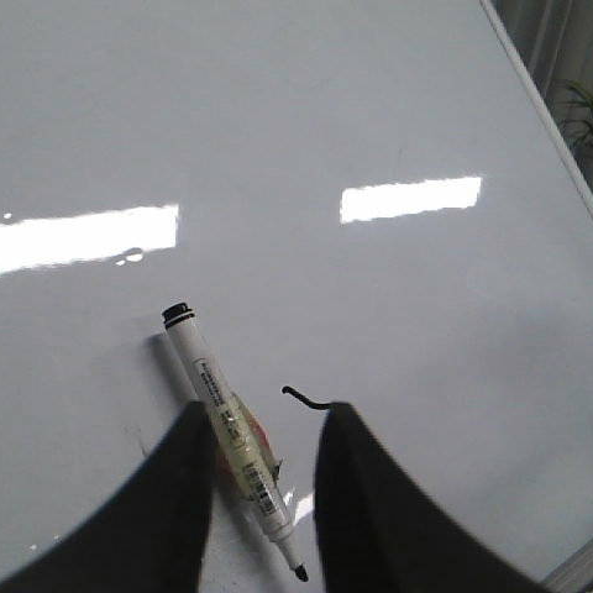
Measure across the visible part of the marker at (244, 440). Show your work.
Physical size ~ 1.8 cm
Edge pixels: (222, 451), (257, 435)
Size in the image = sqrt((257 - 222)**2 + (451 - 435)**2) = 38 px
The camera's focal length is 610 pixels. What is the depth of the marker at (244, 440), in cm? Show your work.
Distance = focal length * physical size / size in the image = 610 * 1.8 / 38 = 28.9 cm
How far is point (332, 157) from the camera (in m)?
0.42
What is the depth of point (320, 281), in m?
0.37
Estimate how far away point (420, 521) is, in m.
0.08
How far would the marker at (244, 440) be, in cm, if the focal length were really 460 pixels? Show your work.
Distance = focal length * physical size / size in the image = 460 * 1.8 / 38 = 21.8 cm
